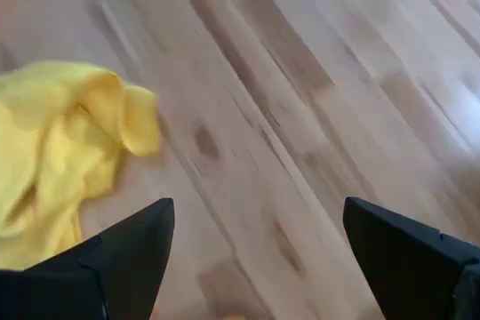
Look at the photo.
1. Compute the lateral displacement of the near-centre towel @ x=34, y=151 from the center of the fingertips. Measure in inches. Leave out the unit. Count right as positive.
-6.7
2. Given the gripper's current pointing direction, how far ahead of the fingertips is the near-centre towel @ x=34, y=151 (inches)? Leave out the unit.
4.7
